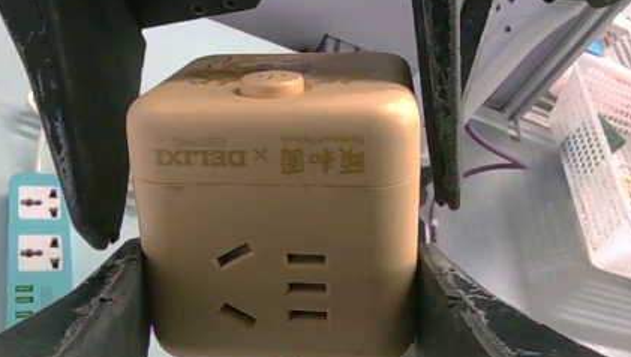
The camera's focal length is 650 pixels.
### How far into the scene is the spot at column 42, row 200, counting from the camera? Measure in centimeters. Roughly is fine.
About 55 centimeters from the camera.

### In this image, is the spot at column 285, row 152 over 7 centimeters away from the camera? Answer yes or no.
Yes.

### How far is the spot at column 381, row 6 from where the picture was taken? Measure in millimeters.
That's 866 millimeters.

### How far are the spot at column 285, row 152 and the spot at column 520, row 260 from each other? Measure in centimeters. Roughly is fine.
72 centimeters or so.

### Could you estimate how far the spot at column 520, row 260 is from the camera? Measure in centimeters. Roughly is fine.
Its depth is about 79 centimeters.

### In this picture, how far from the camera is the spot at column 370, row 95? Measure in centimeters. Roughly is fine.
Close to 12 centimeters.

